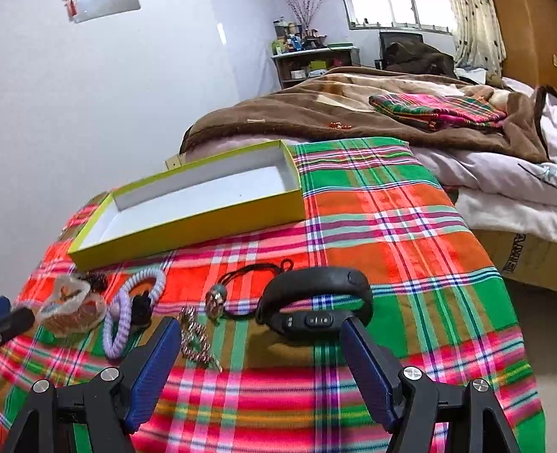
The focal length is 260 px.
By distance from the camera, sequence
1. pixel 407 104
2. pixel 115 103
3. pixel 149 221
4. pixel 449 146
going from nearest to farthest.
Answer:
pixel 149 221, pixel 449 146, pixel 407 104, pixel 115 103

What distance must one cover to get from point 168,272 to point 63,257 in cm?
22.7

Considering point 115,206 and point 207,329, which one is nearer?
point 207,329

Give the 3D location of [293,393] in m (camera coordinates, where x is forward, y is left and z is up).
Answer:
(0.121, -0.010, -0.091)

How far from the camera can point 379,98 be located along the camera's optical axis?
66.4 cm

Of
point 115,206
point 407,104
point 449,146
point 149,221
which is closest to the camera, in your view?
point 149,221

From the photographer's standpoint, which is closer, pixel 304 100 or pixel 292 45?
pixel 304 100

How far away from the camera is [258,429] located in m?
0.106

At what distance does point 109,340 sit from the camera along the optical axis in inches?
6.37

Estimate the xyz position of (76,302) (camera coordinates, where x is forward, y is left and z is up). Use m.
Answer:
(0.160, 0.167, -0.059)

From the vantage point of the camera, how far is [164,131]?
1.188 metres

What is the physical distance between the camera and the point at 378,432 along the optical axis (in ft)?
0.302

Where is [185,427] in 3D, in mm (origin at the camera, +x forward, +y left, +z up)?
(109, 52, -114)

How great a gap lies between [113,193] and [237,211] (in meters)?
0.261

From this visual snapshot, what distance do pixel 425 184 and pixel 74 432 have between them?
0.398 m

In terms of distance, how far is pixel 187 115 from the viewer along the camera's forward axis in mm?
1314

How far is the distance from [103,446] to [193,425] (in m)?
0.098

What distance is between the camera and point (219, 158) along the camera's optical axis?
34.9 centimetres

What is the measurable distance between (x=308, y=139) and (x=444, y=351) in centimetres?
46.4

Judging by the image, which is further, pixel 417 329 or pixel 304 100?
pixel 304 100

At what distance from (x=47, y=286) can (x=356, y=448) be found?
382mm

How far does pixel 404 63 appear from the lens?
168.2 centimetres

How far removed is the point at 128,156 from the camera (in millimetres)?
1023
